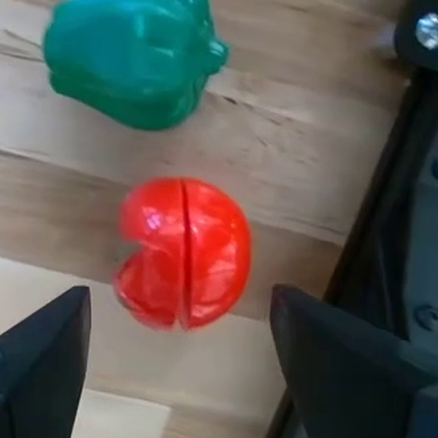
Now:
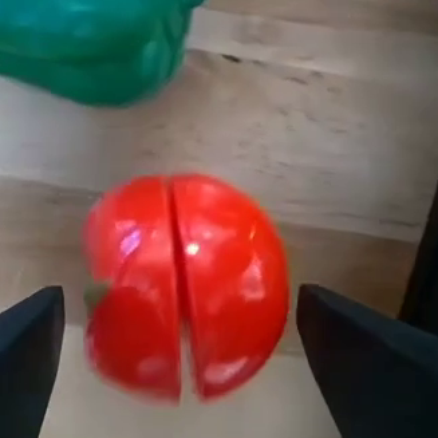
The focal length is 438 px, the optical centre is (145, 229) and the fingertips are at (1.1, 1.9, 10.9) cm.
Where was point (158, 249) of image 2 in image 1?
[171, 229]
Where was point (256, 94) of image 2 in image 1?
[245, 128]
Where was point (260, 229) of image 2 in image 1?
[238, 223]
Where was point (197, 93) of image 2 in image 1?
[203, 121]
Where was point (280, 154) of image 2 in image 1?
[257, 173]
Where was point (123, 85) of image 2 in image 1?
[160, 120]
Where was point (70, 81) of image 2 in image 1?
[124, 111]
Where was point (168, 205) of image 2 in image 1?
[182, 201]
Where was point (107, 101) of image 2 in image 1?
[146, 127]
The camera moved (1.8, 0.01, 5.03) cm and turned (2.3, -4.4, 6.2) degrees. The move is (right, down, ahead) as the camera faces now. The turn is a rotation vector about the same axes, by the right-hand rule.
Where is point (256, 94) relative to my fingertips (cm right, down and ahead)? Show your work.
Match in image 1: (245, 128)
Lens distortion: small
Without the rotation = (245, 128) rotated by (-2.3, 4.4, -6.2) degrees = (269, 132)
Disparity in y = 132 - 94 = 38 px
Pixels from centre = 132 - 229 = -97 px
Depth = (focal length * move down - pixels from centre * move ahead) / disparity = (438 * 0.01 - (-97) * 5.03) / 38 = (4.38 - (-487.91)) / 38 = 492.29 / 38 = 13.0 cm
Right of the camera = (x - centre x) * depth / focal length = (256 - 145) * 13.0 / 438 = 3.3 cm
Down from the camera = (y - centre y) * depth / focal length = (94 - 229) * 13.0 / 438 = -4.0 cm
Offset = (right, down, depth) - fingertips = (3.3, -4.0, 13.0) - (1.1, 1.9, 10.9) = (2.2, -5.9, 2.1) cm
Is that point where the fingertips would close? no
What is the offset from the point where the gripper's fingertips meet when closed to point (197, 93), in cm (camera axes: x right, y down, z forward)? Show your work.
Match in image 1: (203, 121)
Lens distortion: small
Without the rotation = (203, 121) rotated by (-2.3, 4.4, -6.2) degrees = (226, 131)
Disparity in y = 131 - 93 = 38 px
Pixels from centre = 131 - 229 = -98 px
Depth = (focal length * move down - pixels from centre * move ahead) / disparity = (438 * 0.01 - (-98) * 5.03) / 38 = (4.38 - (-492.94)) / 38 = 497.32 / 38 = 13.1 cm
Right of the camera = (x - centre x) * depth / focal length = (197 - 145) * 13.1 / 438 = 1.6 cm
Down from the camera = (y - centre y) * depth / focal length = (93 - 229) * 13.1 / 438 = -4.1 cm
Offset = (right, down, depth) - fingertips = (1.6, -4.1, 13.1) - (1.1, 1.9, 10.9) = (0.5, -6.0, 2.2) cm
Is that point where the fingertips would close? no
